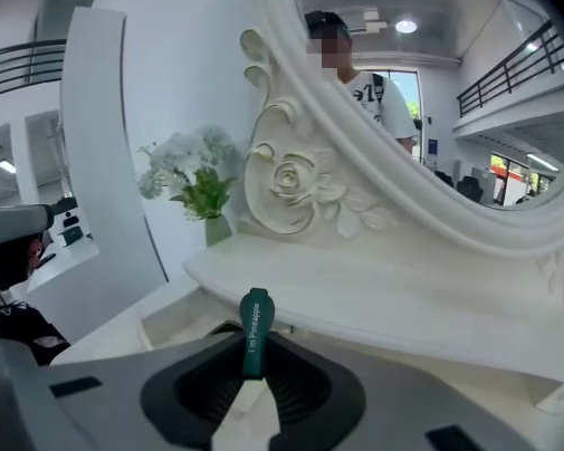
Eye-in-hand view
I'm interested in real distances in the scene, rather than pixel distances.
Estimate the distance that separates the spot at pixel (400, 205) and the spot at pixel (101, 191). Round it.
34 inches.
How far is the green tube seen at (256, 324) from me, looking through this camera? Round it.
4 inches.
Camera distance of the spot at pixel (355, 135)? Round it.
7 inches.
